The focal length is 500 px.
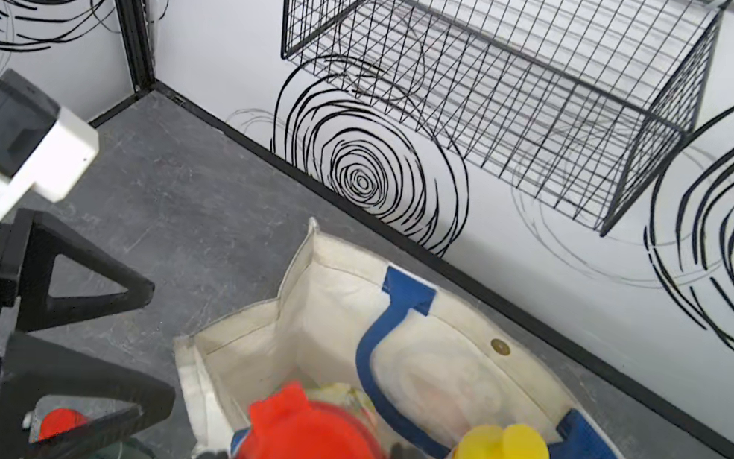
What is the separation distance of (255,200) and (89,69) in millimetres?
346

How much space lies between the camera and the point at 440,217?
0.688 metres

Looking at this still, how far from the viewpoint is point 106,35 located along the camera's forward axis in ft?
2.392

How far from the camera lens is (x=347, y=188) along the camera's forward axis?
29.21 inches

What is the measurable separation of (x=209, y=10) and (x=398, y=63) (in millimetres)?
314

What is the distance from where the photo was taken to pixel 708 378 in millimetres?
613

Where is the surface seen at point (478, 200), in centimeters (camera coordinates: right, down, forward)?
(13.3, -3.7, 64.0)

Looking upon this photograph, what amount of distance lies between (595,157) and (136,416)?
477 millimetres

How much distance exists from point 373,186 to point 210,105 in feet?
1.038

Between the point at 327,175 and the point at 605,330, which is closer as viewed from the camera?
the point at 605,330

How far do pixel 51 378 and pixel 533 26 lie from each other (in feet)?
1.409

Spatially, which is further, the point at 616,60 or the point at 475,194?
the point at 475,194

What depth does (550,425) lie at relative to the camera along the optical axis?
37.0 centimetres

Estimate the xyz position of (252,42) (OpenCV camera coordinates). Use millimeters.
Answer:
(-165, -251, 683)

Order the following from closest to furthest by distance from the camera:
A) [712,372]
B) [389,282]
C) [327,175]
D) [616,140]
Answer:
1. [389,282]
2. [616,140]
3. [712,372]
4. [327,175]

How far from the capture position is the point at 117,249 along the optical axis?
23.91 inches

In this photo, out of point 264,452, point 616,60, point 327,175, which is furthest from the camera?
point 327,175

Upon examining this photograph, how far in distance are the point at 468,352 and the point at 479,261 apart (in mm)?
307

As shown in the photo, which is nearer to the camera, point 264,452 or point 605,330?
point 264,452

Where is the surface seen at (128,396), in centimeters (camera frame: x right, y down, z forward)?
(-10.6, 6.8, 21.4)

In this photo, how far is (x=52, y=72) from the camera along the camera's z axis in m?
0.678

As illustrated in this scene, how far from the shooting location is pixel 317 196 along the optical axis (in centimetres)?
75.6

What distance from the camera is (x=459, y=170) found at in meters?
0.630
